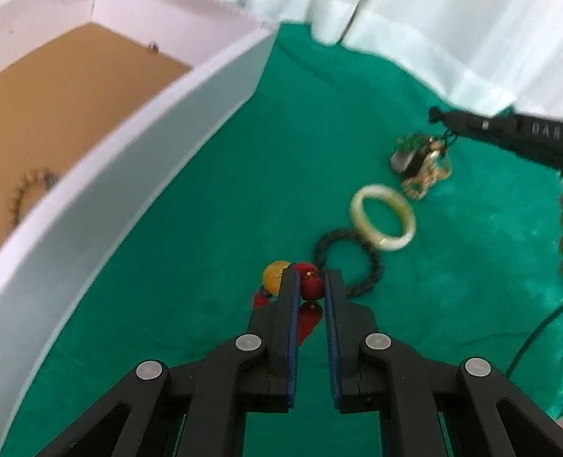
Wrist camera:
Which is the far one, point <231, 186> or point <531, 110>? point <531, 110>
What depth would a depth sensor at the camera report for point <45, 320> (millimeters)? 162 mm
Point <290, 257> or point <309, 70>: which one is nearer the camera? point <290, 257>
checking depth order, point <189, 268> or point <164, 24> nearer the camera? point <189, 268>
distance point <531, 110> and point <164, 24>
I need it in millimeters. 981 mm
